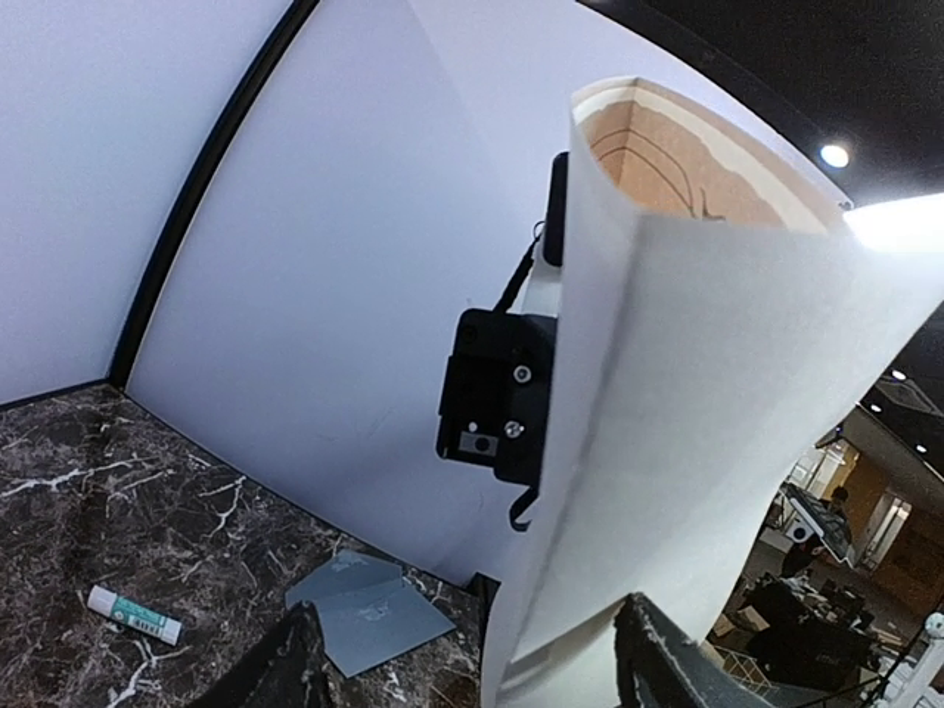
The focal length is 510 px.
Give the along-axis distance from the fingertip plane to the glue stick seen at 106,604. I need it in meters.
0.15 m
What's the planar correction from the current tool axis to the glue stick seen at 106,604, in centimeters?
32 cm left; 25 cm down
